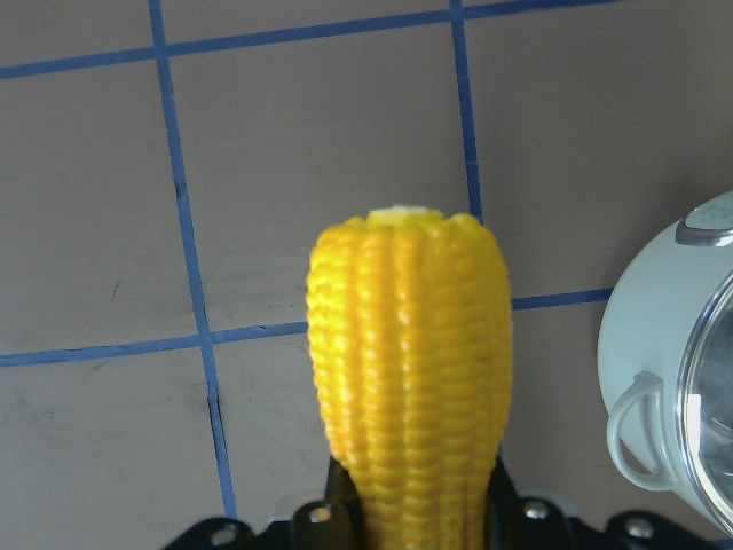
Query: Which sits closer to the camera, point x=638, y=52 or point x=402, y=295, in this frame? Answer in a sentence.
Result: In this photo, of point x=638, y=52 and point x=402, y=295, the one closer to the camera is point x=402, y=295.
